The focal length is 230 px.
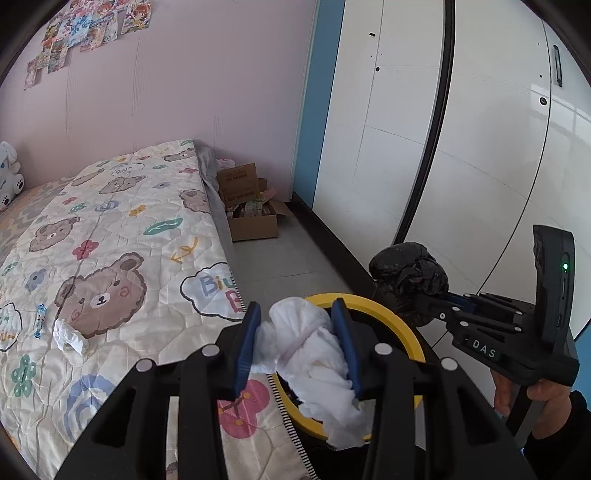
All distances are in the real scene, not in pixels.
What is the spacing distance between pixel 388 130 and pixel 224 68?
3.784ft

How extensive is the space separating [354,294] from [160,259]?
1.028 metres

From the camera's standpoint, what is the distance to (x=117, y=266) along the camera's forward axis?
0.360m

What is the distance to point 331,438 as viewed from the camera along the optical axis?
68mm

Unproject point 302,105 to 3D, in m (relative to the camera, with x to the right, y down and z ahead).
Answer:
(0.052, -1.071, 1.426)

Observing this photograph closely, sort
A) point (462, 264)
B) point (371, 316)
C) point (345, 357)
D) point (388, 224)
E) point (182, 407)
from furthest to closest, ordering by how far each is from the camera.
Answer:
1. point (388, 224)
2. point (462, 264)
3. point (371, 316)
4. point (345, 357)
5. point (182, 407)

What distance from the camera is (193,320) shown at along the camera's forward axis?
30.5 cm

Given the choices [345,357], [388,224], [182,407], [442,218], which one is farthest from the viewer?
[388,224]

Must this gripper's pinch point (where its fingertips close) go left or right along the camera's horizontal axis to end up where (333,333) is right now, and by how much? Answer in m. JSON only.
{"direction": "right", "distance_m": 0.019}

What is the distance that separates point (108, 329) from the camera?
0.818 ft

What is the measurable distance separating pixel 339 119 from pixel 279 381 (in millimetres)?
1226

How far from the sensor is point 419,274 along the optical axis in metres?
0.185

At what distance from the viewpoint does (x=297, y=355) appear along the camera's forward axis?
0.294 feet

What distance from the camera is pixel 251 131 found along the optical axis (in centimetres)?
144.0

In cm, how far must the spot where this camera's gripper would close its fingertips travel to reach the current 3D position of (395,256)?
12.7

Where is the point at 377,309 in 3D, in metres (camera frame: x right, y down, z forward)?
(0.159, 0.114, 0.412)

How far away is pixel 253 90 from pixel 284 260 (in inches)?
46.93

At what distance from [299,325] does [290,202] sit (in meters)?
1.840

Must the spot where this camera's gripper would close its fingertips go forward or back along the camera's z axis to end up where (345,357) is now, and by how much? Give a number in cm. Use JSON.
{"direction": "back", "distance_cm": 4.3}

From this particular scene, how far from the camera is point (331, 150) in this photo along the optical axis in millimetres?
1201

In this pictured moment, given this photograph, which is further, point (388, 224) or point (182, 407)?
point (388, 224)

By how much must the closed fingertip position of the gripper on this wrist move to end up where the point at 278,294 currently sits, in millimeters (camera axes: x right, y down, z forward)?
(-89, 191, 1026)

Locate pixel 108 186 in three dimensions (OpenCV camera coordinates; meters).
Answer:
(-0.856, -0.296, 0.740)

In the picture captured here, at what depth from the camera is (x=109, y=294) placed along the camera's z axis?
0.303 meters

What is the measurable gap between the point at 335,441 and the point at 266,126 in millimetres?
1712

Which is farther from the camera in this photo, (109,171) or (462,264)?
(109,171)

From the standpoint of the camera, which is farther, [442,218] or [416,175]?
[416,175]
